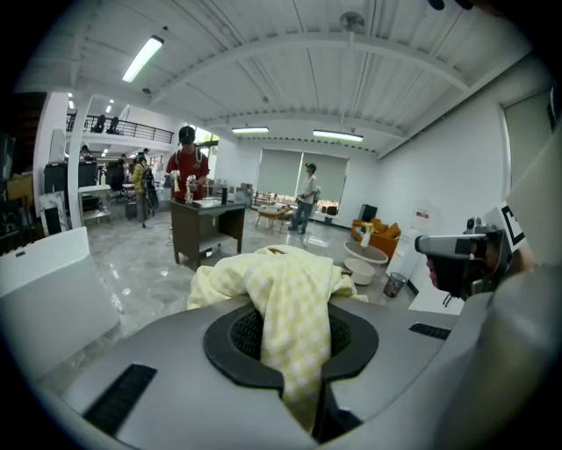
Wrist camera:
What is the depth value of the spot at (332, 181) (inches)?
Its depth is about 174.6 inches.
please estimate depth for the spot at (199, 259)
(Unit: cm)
Roughly 113.6 centimeters from the viewpoint.
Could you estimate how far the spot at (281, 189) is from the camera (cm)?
The depth is 493.9 centimeters.
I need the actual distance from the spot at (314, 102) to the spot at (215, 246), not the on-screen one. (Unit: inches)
Somewhere around 126.2 inches.
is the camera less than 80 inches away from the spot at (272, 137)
No
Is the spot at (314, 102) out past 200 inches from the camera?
No
